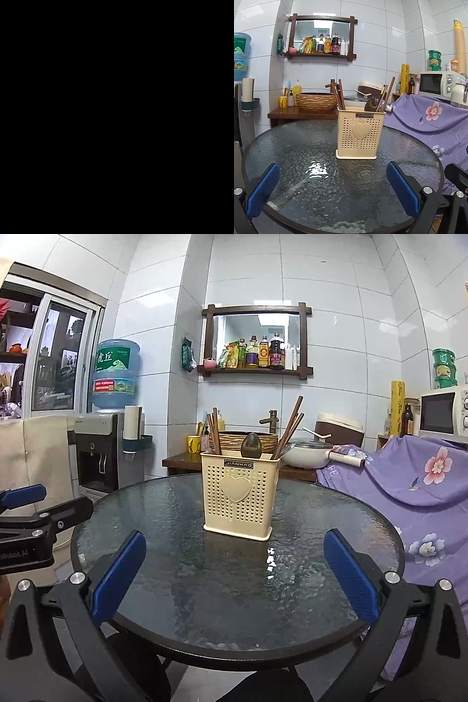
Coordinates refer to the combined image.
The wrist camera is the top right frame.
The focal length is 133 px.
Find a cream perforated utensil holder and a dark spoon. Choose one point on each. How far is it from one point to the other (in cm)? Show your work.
Cream perforated utensil holder: at (358, 134), depth: about 38.2 cm
Dark spoon: at (371, 105), depth: about 35.7 cm
Gap in the image plane: about 8.8 cm
Depth gap = 38.2 - 35.7 = 2.5 cm
Distance = sqrt(gap in the image plane^2 + depth gap^2) = sqrt(8.8^2 + 2.5^2) = 9.1 cm
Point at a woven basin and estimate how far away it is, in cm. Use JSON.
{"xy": [316, 101], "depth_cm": 100.7}
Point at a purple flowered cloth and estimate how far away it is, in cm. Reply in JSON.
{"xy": [442, 118], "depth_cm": 69.9}
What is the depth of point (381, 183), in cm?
29.5
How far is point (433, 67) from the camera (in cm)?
91.0
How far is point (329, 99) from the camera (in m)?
1.04
